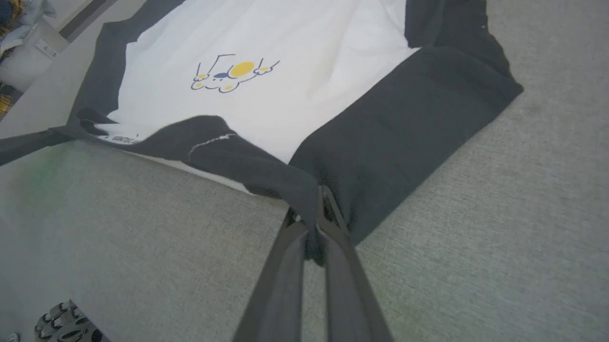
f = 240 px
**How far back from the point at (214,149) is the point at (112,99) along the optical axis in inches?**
Roughly 3.3 in

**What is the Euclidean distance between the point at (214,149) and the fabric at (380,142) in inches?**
Roughly 4.9 in

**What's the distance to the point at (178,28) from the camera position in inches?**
Roughly 11.6 in

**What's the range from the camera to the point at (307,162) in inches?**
Roughly 6.1 in

